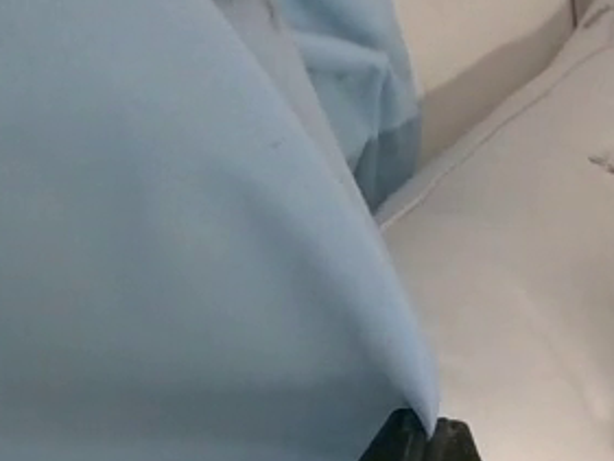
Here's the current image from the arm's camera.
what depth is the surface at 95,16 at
Approximately 24.5 cm.
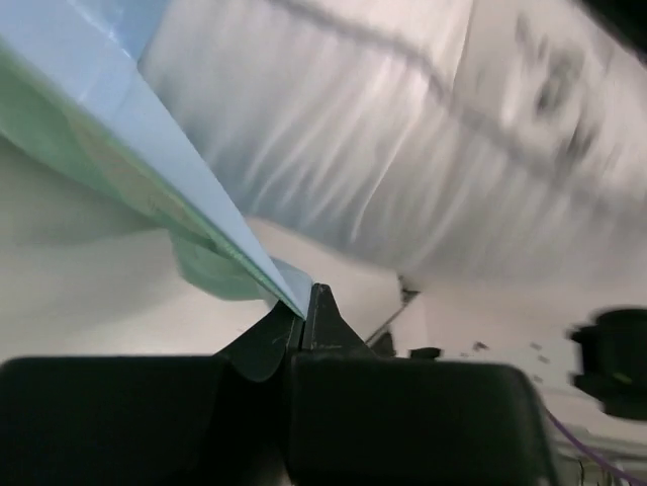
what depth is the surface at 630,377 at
Approximately 35.2 cm.
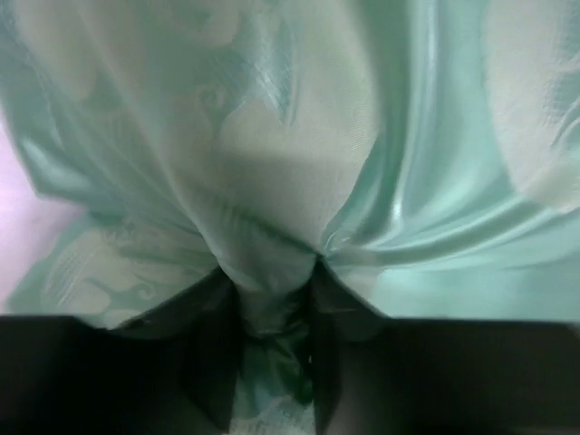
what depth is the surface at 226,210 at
Approximately 11.8 cm.
